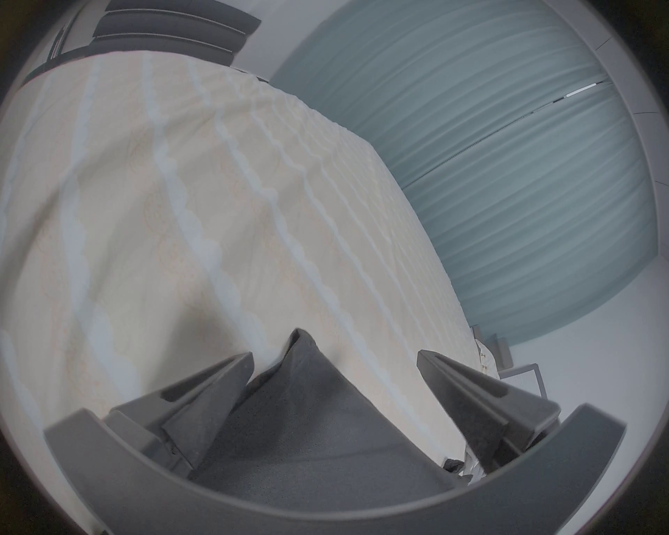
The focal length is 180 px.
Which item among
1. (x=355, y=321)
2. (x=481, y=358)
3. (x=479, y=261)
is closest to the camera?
(x=355, y=321)

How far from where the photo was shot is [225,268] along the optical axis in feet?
0.359

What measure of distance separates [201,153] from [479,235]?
4.826ft

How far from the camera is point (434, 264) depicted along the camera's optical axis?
0.692 metres

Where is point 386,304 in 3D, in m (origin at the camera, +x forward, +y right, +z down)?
(0.248, 0.077, 0.053)

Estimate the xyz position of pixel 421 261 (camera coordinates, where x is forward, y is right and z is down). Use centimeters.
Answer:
(52.1, 27.0, -1.9)

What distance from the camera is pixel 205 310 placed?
0.299 feet

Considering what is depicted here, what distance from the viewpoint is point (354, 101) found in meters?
1.071

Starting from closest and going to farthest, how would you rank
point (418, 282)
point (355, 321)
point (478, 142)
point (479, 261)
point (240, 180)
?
point (240, 180) → point (355, 321) → point (418, 282) → point (478, 142) → point (479, 261)

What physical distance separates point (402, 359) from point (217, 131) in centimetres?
35.9

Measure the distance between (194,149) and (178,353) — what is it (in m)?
0.162

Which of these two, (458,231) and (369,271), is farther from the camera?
(458,231)

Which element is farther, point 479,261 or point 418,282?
point 479,261

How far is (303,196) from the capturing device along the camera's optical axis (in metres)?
0.207

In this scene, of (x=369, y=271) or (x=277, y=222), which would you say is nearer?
(x=277, y=222)

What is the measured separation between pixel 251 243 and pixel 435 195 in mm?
1307

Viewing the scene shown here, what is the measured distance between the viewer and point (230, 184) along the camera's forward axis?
0.136 metres

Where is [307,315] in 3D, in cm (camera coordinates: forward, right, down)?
(14.5, -2.1, 3.9)

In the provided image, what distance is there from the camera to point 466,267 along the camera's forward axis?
1.160 meters

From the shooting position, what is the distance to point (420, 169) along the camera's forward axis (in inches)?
41.96

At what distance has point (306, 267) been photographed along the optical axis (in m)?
0.166

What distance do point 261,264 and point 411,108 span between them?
4.847 ft

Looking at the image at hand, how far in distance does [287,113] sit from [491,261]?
1.490 meters
